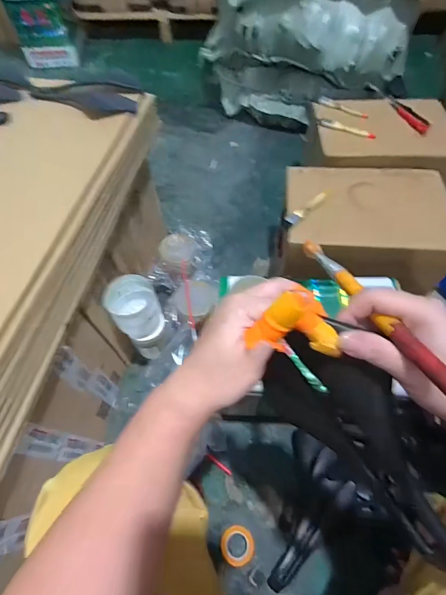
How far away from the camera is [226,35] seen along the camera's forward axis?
41.49 inches

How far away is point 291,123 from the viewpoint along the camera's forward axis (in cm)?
121.0

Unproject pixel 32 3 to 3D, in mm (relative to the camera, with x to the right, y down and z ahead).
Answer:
(-758, -1167, 1305)

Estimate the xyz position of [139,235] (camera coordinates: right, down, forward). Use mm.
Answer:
(-197, -146, 779)

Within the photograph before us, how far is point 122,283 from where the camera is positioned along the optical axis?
0.659 m

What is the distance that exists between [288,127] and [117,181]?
0.864 meters

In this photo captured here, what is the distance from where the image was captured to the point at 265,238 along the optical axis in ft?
3.227

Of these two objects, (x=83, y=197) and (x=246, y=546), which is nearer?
(x=83, y=197)

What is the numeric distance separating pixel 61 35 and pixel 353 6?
48.32 inches

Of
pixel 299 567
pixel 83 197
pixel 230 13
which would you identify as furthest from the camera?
pixel 230 13

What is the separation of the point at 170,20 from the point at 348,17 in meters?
1.033

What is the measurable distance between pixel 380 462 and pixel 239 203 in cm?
94.3

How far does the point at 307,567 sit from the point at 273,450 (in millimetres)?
202

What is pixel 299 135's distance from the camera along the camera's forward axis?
1.219 m

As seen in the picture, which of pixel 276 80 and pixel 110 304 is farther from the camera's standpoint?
pixel 276 80

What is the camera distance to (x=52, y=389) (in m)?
0.519

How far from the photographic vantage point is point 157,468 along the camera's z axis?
0.228 meters

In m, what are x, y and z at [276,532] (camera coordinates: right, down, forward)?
(0.105, 0.458, 0.642)

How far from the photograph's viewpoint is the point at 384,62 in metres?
0.978

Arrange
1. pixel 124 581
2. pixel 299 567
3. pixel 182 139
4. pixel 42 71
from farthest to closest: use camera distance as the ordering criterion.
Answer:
pixel 42 71, pixel 182 139, pixel 299 567, pixel 124 581

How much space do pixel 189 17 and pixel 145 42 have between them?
0.792ft

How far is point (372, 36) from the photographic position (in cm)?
95.2

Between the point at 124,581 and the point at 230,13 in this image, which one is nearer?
the point at 124,581
